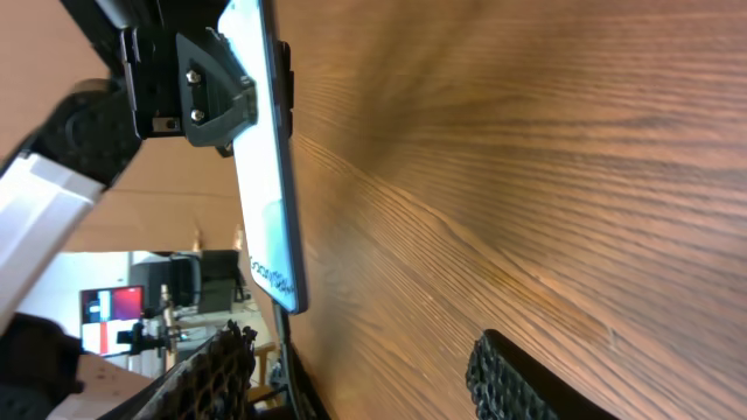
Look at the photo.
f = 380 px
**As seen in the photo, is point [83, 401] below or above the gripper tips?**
below

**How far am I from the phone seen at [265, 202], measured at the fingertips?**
11.4 centimeters

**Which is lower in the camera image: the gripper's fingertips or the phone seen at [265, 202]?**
the gripper's fingertips

